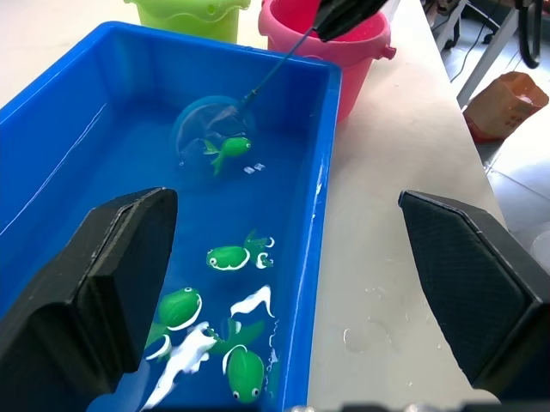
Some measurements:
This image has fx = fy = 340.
**the depth at the pink bucket @ <360, 47>?
a: 24 centimetres
b: 111 centimetres
c: 51 centimetres**
a

**Estimate depth: the surface at <482, 337>.
a: 7 centimetres
b: 1 centimetre
c: 3 centimetres**
a

**Distance of the surface at <170, 40> from the lens?
a: 11 centimetres
b: 24 centimetres
c: 16 centimetres**
b

**Is the surface at <380, 187> or is the surface at <449, 124> the farther one from the camera?
a: the surface at <380, 187>
b: the surface at <449, 124>**
b

